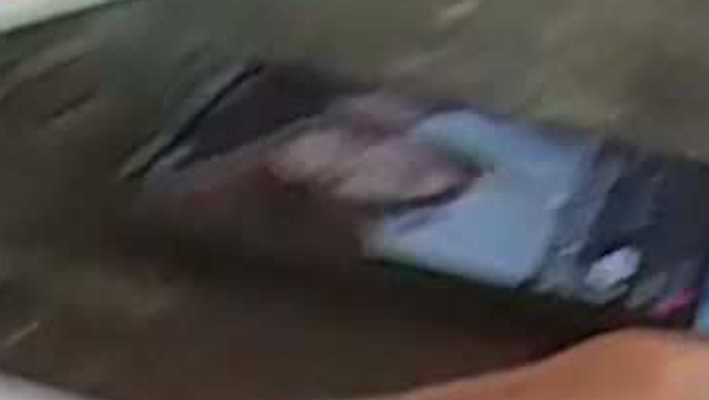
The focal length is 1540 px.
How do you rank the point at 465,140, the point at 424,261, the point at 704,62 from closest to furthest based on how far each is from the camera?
1. the point at 424,261
2. the point at 465,140
3. the point at 704,62

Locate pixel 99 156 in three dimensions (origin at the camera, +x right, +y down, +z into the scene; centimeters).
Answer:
(-6.6, -1.1, 40.7)

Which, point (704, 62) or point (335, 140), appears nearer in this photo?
point (335, 140)

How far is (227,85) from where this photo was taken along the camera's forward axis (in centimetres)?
40.7

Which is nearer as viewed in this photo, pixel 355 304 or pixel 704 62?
pixel 355 304

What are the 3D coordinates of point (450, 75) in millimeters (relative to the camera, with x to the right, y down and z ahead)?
(29, -37, 464)

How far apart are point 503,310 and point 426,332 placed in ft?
0.058

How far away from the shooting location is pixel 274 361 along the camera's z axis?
1.128ft

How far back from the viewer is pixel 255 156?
0.392 meters

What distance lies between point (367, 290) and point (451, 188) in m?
0.039

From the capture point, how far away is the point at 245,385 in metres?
0.340

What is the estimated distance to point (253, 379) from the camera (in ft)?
1.120

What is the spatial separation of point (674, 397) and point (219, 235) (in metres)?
0.156

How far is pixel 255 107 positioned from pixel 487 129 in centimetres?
6.1

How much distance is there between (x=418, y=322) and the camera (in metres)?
0.340

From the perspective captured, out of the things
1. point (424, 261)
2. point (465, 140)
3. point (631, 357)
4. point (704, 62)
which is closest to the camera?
point (631, 357)

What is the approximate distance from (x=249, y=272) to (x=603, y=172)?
9.0cm

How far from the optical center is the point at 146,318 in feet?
1.157

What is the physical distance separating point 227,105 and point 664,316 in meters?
0.133

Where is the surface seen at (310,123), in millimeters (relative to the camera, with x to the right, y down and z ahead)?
(-11, -20, 402)

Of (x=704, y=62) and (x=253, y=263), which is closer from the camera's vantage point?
(x=253, y=263)

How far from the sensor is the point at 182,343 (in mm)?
347

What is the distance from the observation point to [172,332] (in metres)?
0.350
